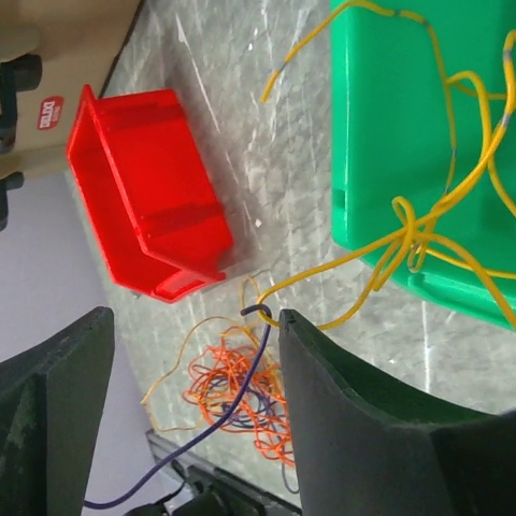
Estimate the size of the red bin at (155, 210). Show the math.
Actual span ≈ 17.8 cm
Opposite edges: (113, 97), (185, 294)
Span in pixels = sqrt((185 - 113)^2 + (294 - 97)^2) = 210 px
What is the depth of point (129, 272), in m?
0.448
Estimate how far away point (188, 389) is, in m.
0.584
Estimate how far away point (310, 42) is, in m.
0.256
